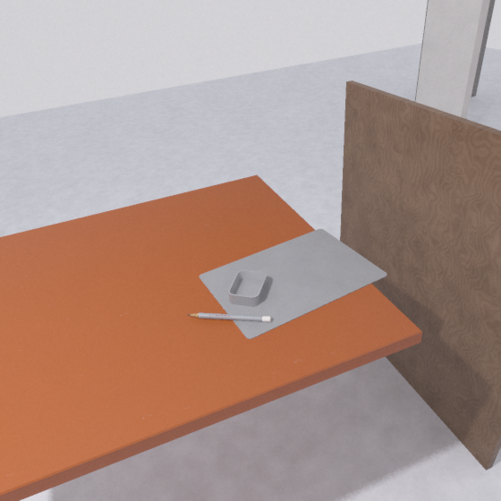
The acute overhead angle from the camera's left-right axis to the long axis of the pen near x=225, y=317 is 9 degrees.
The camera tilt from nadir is 56 degrees.
